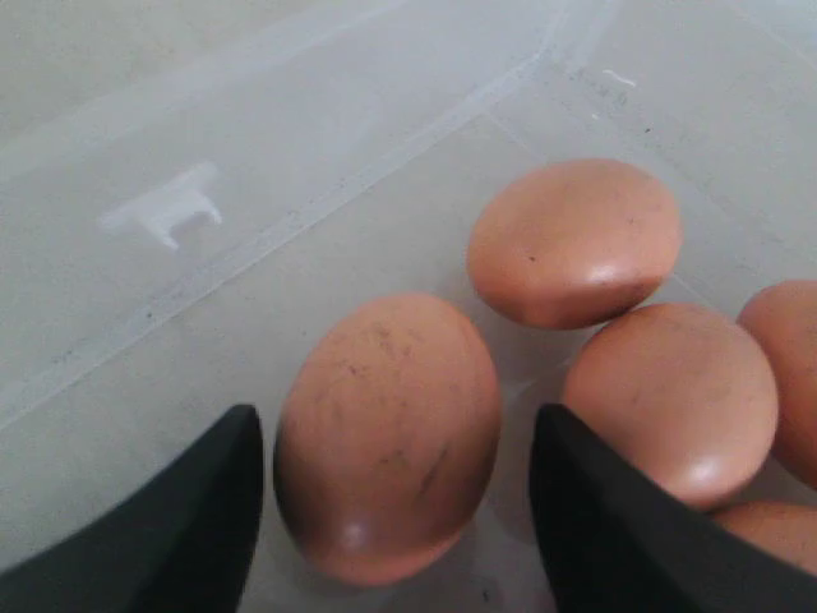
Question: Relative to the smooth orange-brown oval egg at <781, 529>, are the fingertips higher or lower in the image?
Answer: higher

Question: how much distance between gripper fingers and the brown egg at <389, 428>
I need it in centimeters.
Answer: 1.9 centimeters

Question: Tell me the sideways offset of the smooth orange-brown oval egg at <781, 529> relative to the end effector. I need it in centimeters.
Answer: right by 6.9 centimeters

